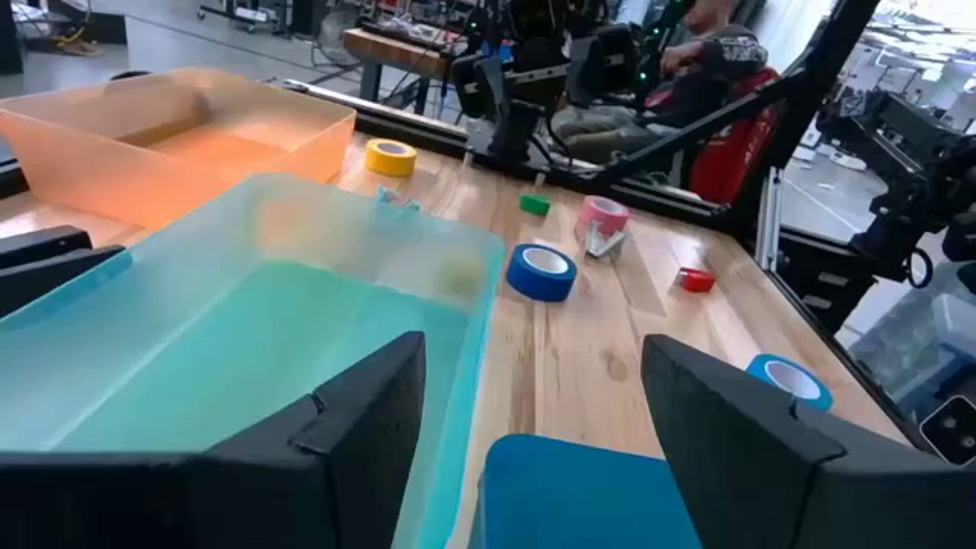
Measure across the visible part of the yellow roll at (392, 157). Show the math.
True size ≈ 5.5 cm
Endpoints: (366, 154), (415, 161)
Apparent size = √((415 − 366)² + (161 − 154)²) = 49 px
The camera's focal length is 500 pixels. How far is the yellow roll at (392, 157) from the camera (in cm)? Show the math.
Depth = focal length × true size ÷ apparent size = 500 × 5.5 ÷ 49 = 56.1 cm
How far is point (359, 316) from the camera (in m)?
0.335
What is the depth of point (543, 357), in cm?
34.9
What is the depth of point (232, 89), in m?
0.567
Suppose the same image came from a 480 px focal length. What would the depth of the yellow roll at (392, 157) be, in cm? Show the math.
Depth = focal length × true size ÷ apparent size = 480 × 5.5 ÷ 49 = 53.9 cm
